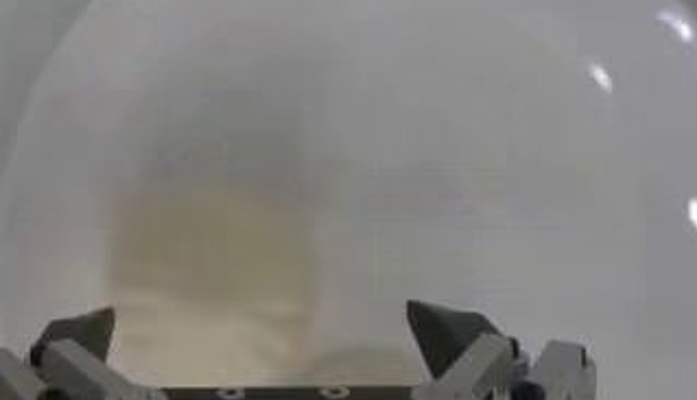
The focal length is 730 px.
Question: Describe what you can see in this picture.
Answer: A dark two-fingered gripper is at the bottom edge, with a blurry pale yellowish rounded shape in front of it against a smooth whitish-grey background.

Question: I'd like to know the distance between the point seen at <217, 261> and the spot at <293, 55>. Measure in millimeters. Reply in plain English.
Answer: distance from the point seen at <217, 261> to the spot at <293, 55> is roughly 88 millimetres

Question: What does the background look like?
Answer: A smooth, shiny whitish-grey surface

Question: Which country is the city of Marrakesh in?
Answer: Marrakesh is in Morocco.

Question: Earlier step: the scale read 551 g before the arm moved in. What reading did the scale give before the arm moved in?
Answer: The scale read 551 g.

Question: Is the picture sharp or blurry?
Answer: The picture is quite blurry, with little fine detail visible beyond the gripper.

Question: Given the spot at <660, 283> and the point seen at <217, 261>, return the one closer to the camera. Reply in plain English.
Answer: Between the spot at <660, 283> and the point seen at <217, 261>, the one more in the foreground is the point seen at <217, 261>.

